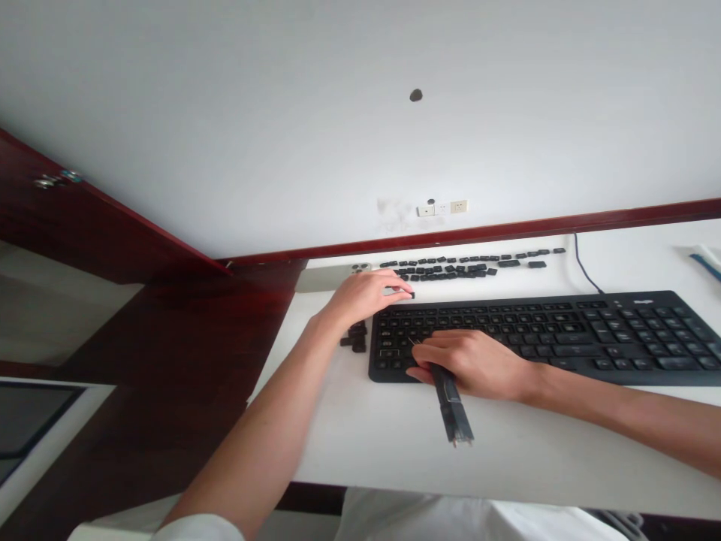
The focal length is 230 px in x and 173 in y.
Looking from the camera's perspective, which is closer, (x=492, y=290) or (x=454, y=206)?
(x=492, y=290)

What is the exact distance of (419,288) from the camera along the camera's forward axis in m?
0.409

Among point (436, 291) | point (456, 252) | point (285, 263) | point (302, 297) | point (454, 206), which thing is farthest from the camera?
point (285, 263)

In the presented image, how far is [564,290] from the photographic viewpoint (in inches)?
12.44

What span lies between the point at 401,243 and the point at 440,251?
1148 mm

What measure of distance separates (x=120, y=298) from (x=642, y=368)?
10.199 ft

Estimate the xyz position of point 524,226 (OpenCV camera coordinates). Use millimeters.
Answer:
(923, -323, 1191)

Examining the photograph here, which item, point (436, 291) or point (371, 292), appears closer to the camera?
point (371, 292)

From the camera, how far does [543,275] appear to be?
0.353 m

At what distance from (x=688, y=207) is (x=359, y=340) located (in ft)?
6.206

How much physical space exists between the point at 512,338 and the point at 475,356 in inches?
3.62

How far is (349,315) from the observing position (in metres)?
0.323

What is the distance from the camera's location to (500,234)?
1308 millimetres

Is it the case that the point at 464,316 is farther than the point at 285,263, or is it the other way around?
the point at 285,263

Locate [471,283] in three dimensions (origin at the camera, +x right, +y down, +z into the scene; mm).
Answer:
(193, 31, 381)

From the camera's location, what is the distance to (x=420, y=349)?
0.890ft

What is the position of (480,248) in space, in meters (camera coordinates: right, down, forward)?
(0.241, -0.057, 0.435)

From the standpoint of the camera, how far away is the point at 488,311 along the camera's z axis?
331mm

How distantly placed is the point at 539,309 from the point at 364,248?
54.51 inches

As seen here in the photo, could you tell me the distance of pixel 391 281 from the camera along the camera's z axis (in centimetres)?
35.3

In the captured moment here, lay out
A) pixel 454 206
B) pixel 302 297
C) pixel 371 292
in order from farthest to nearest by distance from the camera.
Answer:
pixel 454 206
pixel 302 297
pixel 371 292

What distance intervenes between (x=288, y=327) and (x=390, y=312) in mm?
197

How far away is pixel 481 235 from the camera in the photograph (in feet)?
4.432
